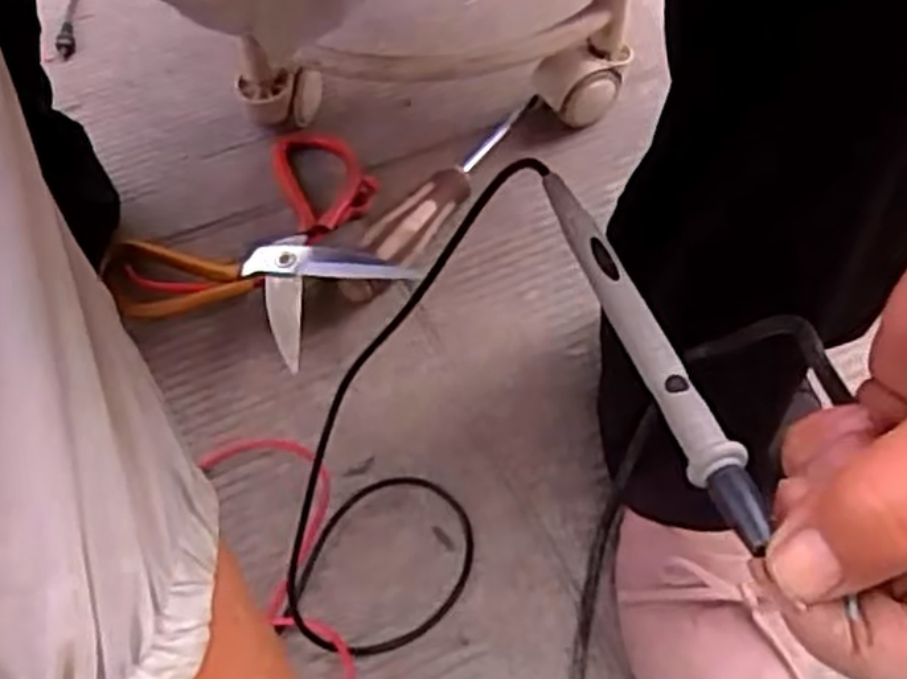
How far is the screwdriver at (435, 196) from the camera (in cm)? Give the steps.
Edge pixels: (535, 96), (349, 298)
Actual size across the view ≈ 17.6 cm
Apparent size = √((535 − 349)² + (298 − 96)²) = 275 px
Focal length ≈ 980 px
Depth = focal length × actual size / apparent size = 980 × 17.6 / 275 = 62.7 cm
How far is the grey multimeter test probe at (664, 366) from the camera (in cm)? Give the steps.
Edge pixels: (565, 183), (755, 556)
Actual size across the view ≈ 11.2 cm
Apparent size = √((755 − 565)² + (556 − 183)²) = 419 px
Depth = focal length × actual size / apparent size = 980 × 11.2 / 419 = 26.2 cm
